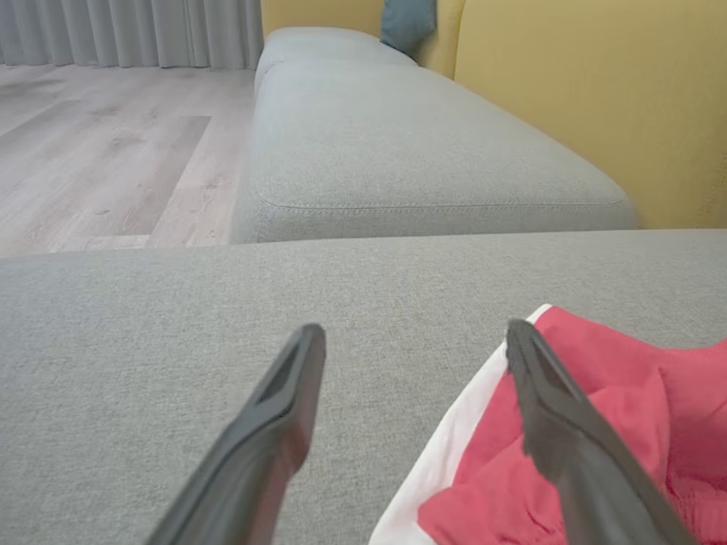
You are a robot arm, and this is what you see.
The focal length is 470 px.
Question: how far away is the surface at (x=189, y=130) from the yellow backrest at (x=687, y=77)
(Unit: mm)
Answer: about 1897mm

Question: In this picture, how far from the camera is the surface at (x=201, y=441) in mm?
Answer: about 212mm

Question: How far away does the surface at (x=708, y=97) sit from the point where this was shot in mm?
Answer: about 563mm

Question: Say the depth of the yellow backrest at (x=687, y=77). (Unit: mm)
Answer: about 594mm

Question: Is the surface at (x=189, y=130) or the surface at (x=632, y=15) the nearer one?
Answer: the surface at (x=632, y=15)

